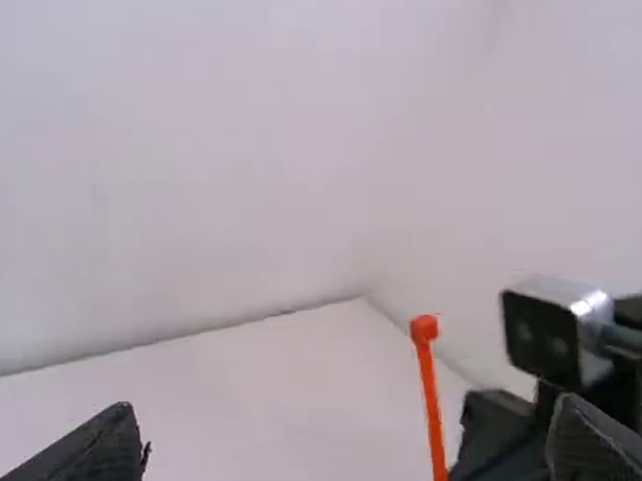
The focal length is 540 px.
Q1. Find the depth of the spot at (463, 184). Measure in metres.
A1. Approximately 0.997 metres.

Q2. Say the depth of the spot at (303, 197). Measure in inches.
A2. Approximately 30.9 inches.

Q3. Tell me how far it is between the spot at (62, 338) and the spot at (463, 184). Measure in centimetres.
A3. Approximately 71.3 centimetres.

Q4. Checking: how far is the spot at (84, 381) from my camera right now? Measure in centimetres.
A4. Approximately 58.4 centimetres.

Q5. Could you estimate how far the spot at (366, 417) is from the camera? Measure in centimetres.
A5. Approximately 76.3 centimetres.

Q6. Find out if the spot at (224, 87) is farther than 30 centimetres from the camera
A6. Yes.

